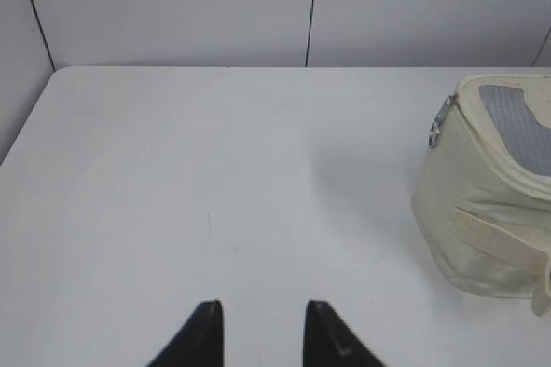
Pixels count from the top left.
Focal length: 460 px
Test item: indicate whether the bag at (481, 200) is located left or right of the gripper.
a) right b) left
a
Distance the end effector must still advance to draw level with the bag at (481, 200)?
a) 11.9 cm b) 25.1 cm c) 17.3 cm
b
